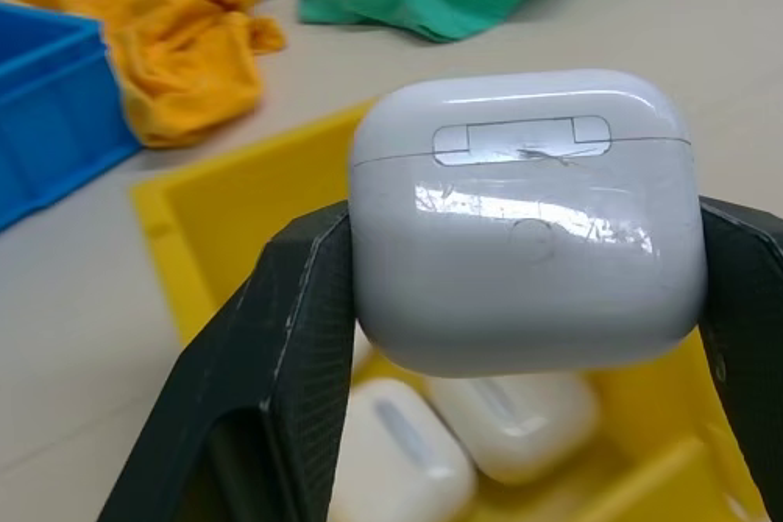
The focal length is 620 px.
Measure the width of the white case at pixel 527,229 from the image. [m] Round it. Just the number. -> 0.05
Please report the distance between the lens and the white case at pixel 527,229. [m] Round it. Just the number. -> 0.08
